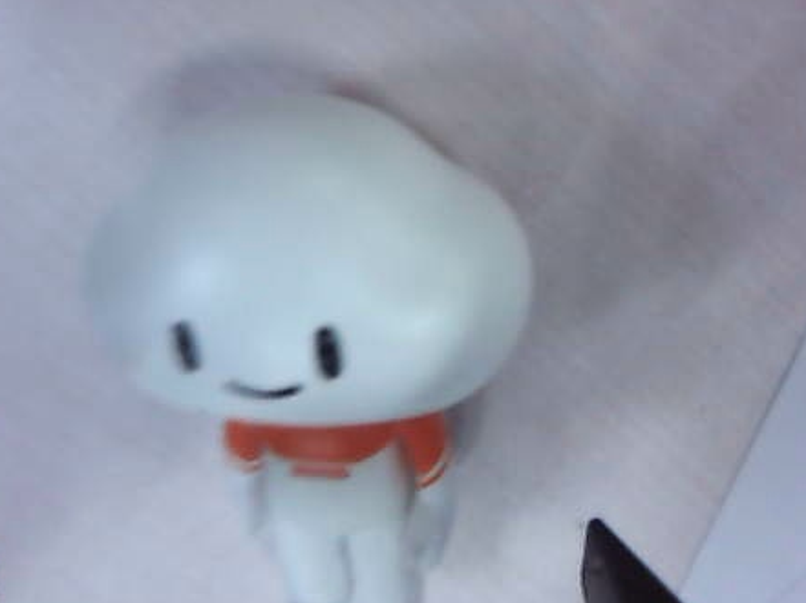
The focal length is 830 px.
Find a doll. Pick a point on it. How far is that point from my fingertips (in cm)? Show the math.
Where the fingertips would meet: pixel (289, 534), depth ≈ 9.6 cm
Doll: pixel (309, 269), depth ≈ 9.3 cm
Ahead = object depth − fingertip depth = 9.3 − 9.6 = -0.3 cm
Right of the fingertips ≈ 0.3 cm
Down from the fingertips ≈ -3.1 cm
Straight-line distance = √(ahead² + right² + down²) = √((-0.3)² + 0.3² + (-3.1)²) = 3.1 cm
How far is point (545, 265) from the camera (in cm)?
12.5
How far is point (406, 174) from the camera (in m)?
0.10
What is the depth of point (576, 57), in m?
0.11
